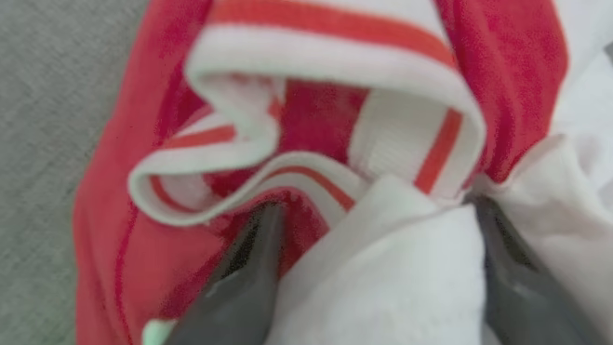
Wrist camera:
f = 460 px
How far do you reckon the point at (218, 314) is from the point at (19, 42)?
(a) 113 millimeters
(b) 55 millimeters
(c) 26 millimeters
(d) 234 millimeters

a

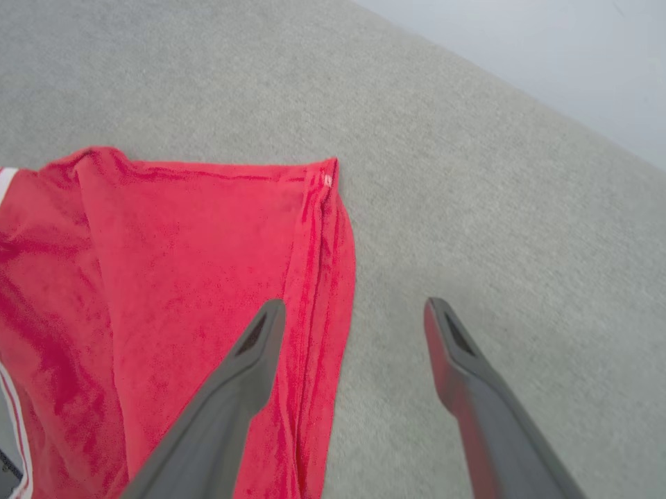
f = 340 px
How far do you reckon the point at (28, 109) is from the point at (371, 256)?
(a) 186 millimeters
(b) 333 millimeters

b

